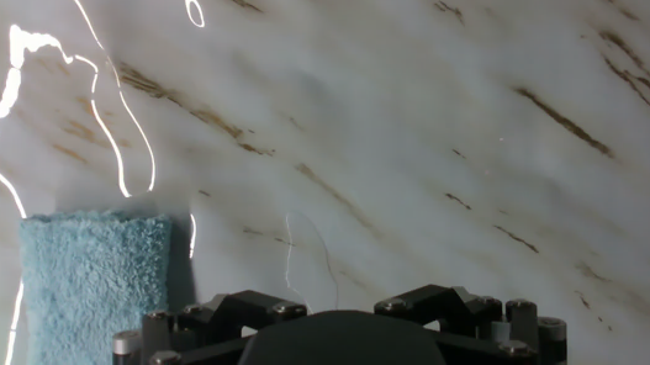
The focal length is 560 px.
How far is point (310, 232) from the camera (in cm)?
41.8
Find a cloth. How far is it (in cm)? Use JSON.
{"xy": [93, 253], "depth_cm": 37.3}
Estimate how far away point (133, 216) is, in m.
0.414
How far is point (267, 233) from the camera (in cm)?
41.7
